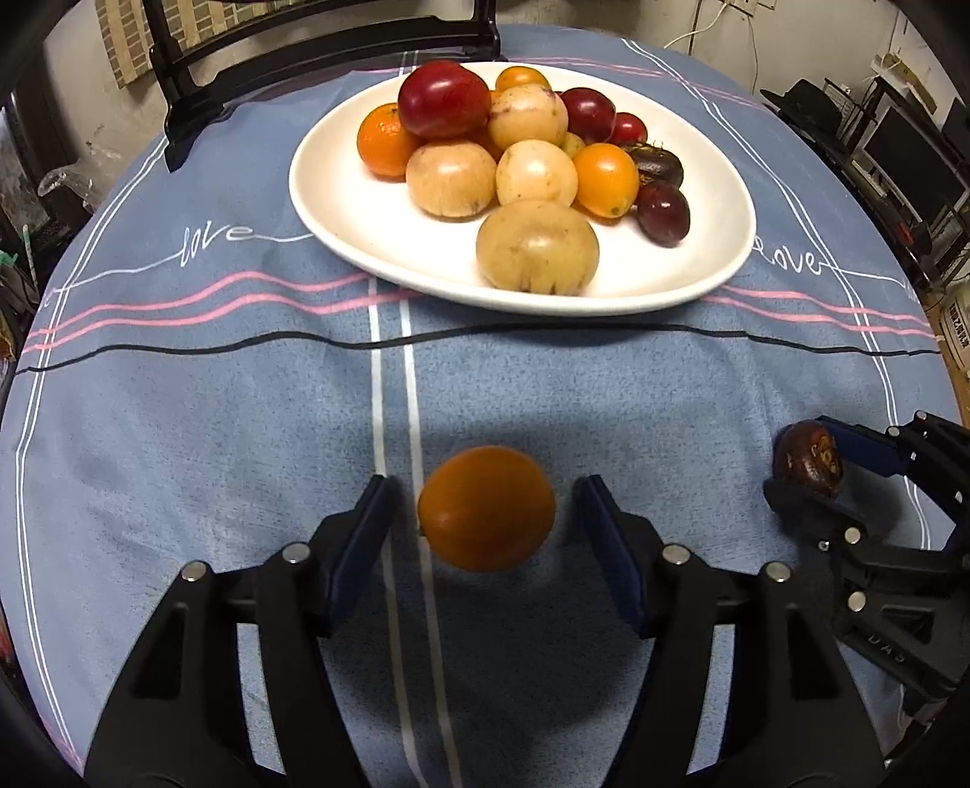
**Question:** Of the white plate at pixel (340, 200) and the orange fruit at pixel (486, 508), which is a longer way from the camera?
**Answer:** The farther one is the white plate.

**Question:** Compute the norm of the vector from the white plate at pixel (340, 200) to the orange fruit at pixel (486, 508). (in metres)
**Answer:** approx 0.157 m

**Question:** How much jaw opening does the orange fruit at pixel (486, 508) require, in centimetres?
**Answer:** I'd estimate 3.9 cm.

